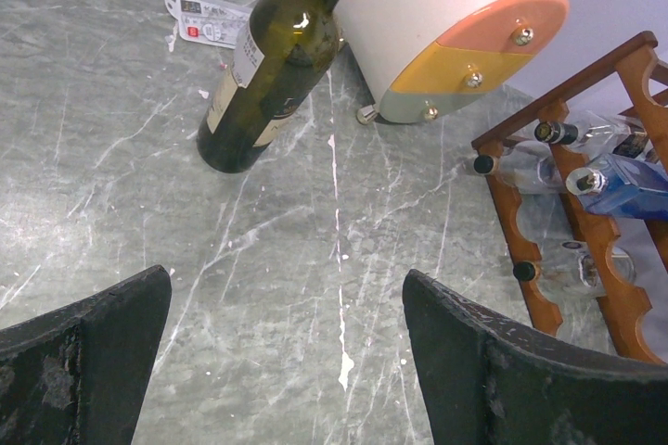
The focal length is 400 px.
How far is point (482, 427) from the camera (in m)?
0.083
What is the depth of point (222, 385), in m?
0.374
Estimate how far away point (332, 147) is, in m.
0.546
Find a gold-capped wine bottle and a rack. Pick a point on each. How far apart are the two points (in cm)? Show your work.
Gold-capped wine bottle: at (287, 41), depth ≈ 29.4 cm
Rack: at (631, 60), depth ≈ 50.2 cm
Difference across the image ≈ 43.6 cm
Depth difference = 50.2 − 29.4 = 20.8 cm
Distance = √(difference across the image² + depth difference²) = √(43.6² + 20.8²) = 48.3 cm
